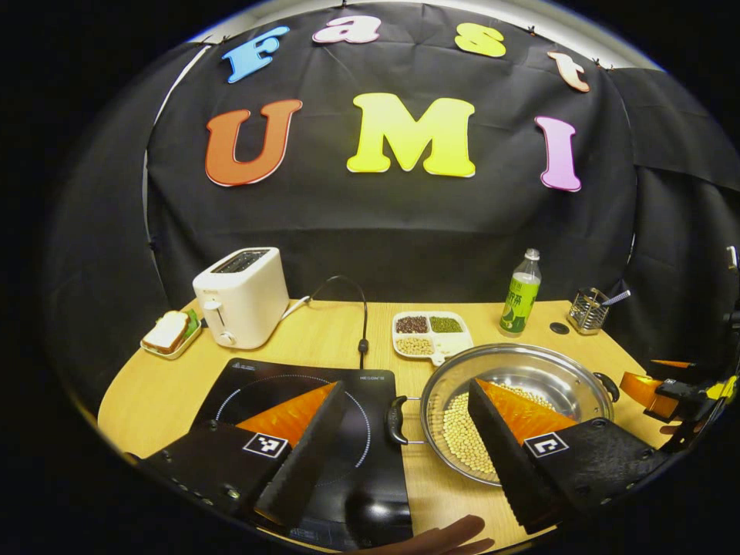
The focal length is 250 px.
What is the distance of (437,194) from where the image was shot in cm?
57.6

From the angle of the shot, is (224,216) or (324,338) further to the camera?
(224,216)

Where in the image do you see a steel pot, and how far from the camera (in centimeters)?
[538, 356], 29.3 centimeters

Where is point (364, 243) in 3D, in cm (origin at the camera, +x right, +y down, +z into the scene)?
(-1.4, -9.9, 63.8)

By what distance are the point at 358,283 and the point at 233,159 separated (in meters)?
0.55

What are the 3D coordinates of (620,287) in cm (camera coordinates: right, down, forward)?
(88.0, 3.8, 53.6)

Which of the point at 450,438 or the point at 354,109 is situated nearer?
the point at 450,438

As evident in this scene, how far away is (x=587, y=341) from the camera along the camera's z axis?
1.194ft

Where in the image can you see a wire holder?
(588, 310)

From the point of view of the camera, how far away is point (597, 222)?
0.50 metres

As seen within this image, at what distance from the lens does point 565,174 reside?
0.48 m

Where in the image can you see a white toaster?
(241, 297)

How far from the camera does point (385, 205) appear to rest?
599 mm

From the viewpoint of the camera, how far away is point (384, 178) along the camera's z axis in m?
0.58

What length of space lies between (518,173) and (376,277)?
512mm

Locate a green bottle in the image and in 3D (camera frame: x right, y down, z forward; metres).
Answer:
(521,297), at (0.279, 0.041, 0.394)

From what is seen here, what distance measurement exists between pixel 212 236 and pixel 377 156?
0.54 m

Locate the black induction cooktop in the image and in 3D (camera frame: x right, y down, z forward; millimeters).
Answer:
[376, 462], at (-5, 220, 191)

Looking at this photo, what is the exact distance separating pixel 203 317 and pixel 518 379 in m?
0.69

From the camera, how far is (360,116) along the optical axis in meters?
0.51

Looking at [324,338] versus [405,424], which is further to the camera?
[324,338]

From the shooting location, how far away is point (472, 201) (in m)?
0.57

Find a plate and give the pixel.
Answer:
(167, 356)
